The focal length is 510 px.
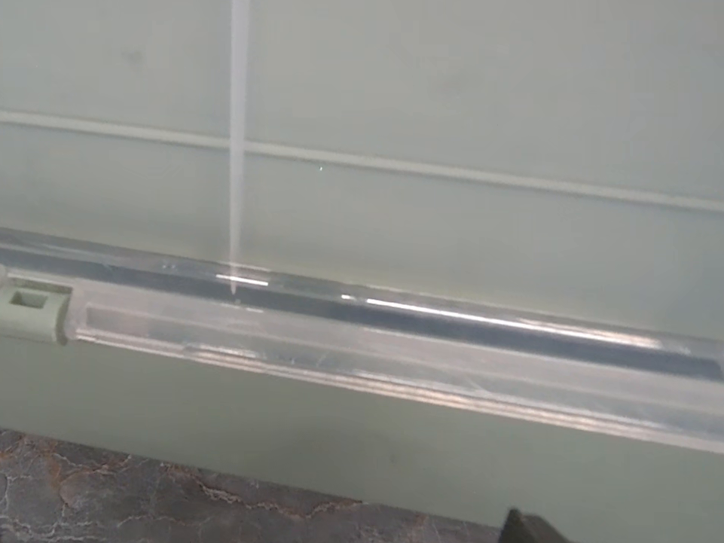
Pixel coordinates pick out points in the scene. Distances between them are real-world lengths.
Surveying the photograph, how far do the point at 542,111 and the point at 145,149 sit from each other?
72 millimetres

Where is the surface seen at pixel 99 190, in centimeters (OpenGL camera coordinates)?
(-5.8, 1.7, -10.2)

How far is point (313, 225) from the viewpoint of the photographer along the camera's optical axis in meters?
0.107

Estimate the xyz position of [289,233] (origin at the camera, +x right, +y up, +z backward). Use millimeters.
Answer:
(-16, 8, -108)

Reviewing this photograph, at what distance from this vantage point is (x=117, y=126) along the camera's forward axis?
92mm

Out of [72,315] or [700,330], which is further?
[700,330]

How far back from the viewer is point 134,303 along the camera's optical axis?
0.314ft

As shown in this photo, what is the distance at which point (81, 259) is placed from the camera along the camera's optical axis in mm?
99

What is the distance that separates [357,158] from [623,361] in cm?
6.0

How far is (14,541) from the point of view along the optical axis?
16.3cm

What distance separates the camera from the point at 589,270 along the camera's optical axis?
0.112 m

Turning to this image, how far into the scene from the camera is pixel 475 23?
0.082m

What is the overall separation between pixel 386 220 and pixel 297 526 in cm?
13.6

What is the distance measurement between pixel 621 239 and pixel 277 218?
0.213ft

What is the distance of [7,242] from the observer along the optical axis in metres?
0.100

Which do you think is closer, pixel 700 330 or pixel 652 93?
pixel 652 93

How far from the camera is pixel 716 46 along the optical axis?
8.5 cm

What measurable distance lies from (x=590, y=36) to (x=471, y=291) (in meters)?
0.050

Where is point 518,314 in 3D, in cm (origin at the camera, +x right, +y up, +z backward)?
(2.9, -0.8, -10.7)

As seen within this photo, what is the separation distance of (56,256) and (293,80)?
62 mm

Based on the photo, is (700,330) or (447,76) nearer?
(447,76)
